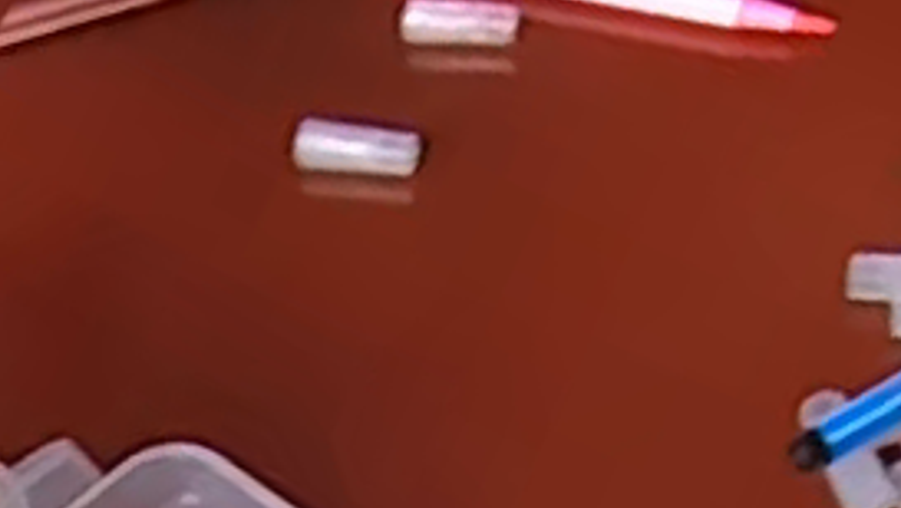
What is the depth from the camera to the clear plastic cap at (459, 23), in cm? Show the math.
Opposite edges: (398, 20), (520, 28)
Physical size parallel to the image plane ≈ 3.4 cm
Size in pixels = sqrt((520 - 398)^2 + (28 - 20)^2) = 122 px
Focal length ≈ 1960 px
Distance = focal length * physical size / size in pixels = 1960 * 3.4 / 122 = 54.6 cm
